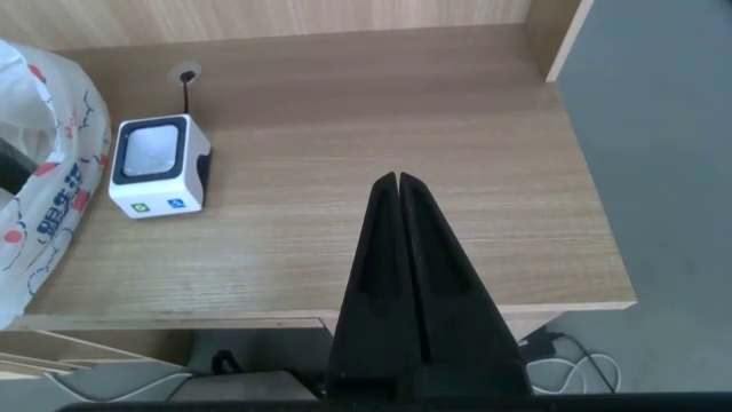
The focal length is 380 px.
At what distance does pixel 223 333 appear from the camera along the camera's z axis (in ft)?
3.60

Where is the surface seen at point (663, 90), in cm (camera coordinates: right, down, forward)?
(117.5, -44.5, 144.5)

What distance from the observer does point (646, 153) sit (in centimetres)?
131.0

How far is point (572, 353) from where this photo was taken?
3.313 feet

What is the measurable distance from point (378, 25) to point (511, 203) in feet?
1.22

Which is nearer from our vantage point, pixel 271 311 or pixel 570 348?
pixel 271 311

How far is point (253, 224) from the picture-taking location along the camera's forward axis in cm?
45.3

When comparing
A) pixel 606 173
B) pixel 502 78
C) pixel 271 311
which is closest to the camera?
pixel 271 311

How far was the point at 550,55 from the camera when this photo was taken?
0.51 m

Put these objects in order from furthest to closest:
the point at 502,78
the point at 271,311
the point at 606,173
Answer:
the point at 606,173 > the point at 502,78 > the point at 271,311

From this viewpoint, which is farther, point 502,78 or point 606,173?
point 606,173

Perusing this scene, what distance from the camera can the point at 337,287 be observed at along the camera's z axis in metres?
0.41

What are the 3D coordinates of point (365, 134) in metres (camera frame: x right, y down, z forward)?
(0.003, -0.096, 0.512)

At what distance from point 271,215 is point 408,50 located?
1.129 ft

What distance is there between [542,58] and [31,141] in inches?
29.25

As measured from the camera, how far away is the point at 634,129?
136.5 centimetres

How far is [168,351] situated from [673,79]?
2004 mm

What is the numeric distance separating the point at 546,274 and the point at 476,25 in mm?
424

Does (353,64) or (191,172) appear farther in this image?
(353,64)

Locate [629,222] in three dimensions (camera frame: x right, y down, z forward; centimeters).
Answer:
(85.2, 5.7, 118.5)

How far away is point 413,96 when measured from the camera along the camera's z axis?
0.54m

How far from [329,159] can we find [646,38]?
5.930 ft

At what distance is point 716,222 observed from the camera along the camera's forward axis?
3.826 ft
